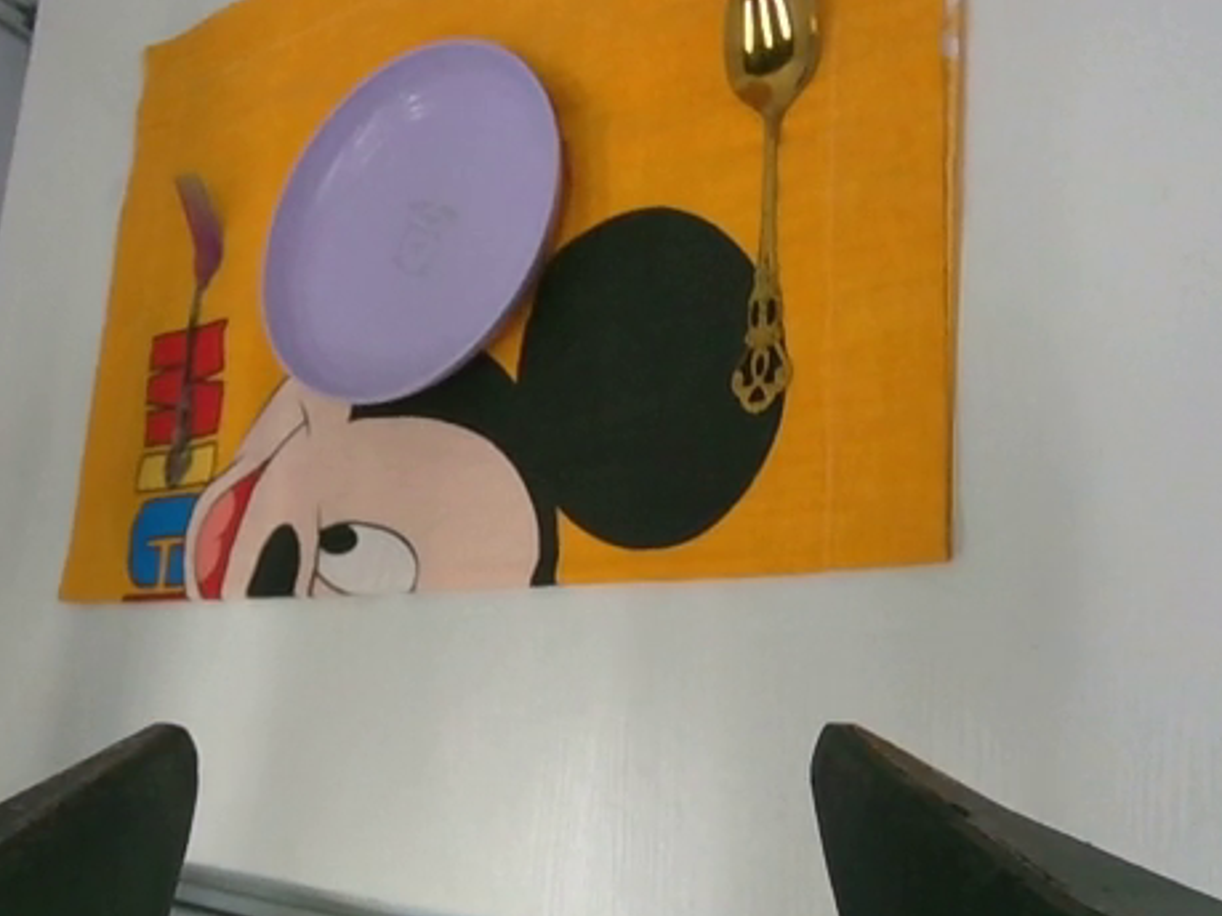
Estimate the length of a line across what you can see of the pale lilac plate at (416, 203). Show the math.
Physical size ≈ 19.6 cm
Opposite edges: (307, 382), (521, 61)
Apparent size = √((521 - 307)² + (382 - 61)²) = 386 px
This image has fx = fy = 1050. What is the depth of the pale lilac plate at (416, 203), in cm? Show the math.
Distance from the camera = focal length × physical size / apparent size = 1050 × 19.6 / 386 = 53.3 cm
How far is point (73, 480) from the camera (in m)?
0.719
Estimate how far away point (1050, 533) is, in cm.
36.2
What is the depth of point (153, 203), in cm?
72.2
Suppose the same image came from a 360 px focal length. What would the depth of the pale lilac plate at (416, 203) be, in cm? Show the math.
Distance from the camera = focal length × physical size / apparent size = 360 × 19.6 / 386 = 18.3 cm
